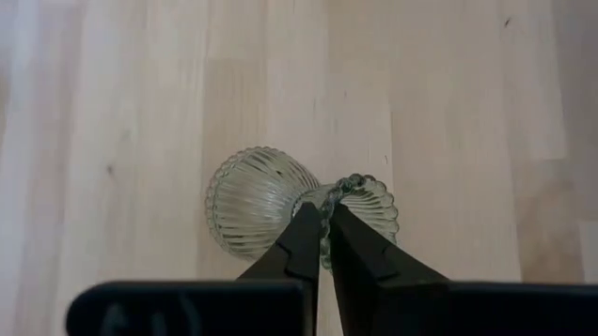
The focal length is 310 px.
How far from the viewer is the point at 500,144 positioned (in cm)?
23.5

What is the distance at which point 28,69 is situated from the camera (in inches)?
8.64

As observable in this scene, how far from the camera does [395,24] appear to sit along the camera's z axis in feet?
0.792

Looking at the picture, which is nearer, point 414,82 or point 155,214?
point 155,214

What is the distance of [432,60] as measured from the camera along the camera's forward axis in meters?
0.240

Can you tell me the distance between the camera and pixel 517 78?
0.242m

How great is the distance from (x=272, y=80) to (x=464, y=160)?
157 millimetres

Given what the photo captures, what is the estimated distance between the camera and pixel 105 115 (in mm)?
218

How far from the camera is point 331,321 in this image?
20.9 cm

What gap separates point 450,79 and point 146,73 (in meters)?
0.233

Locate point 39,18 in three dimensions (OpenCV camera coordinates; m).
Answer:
(-0.195, -0.112, 0.225)

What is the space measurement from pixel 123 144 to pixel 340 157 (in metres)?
0.157

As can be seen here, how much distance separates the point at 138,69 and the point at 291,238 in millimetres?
209

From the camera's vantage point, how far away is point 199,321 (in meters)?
0.034

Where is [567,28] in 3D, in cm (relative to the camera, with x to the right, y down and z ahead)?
(22.0, -11.4, 25.1)

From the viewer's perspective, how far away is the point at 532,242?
226 mm

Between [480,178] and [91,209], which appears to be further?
[480,178]

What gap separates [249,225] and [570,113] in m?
0.264

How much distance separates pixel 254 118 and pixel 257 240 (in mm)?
99

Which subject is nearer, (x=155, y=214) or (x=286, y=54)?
(x=155, y=214)

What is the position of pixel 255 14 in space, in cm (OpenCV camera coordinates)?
(-3.4, -11.9, 23.5)
